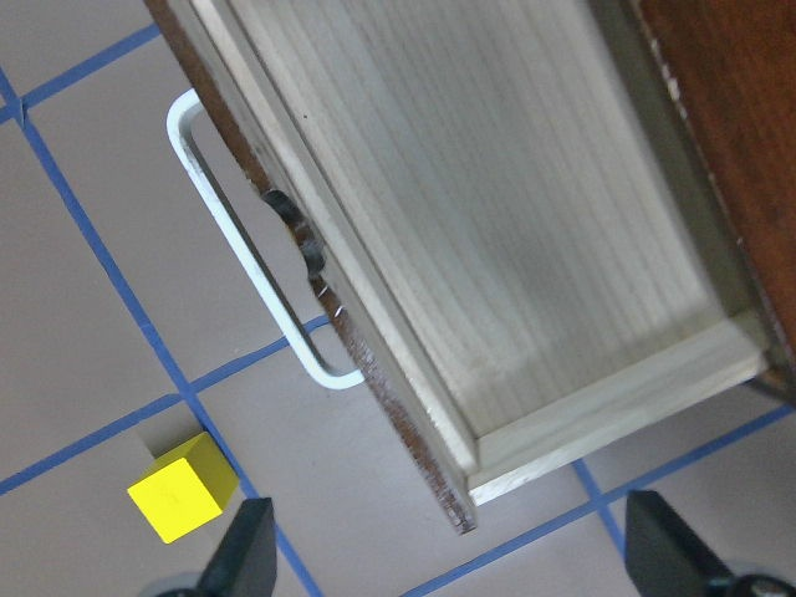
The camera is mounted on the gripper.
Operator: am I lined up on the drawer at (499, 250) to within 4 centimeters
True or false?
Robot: false
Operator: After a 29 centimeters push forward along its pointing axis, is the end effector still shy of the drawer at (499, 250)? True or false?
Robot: false
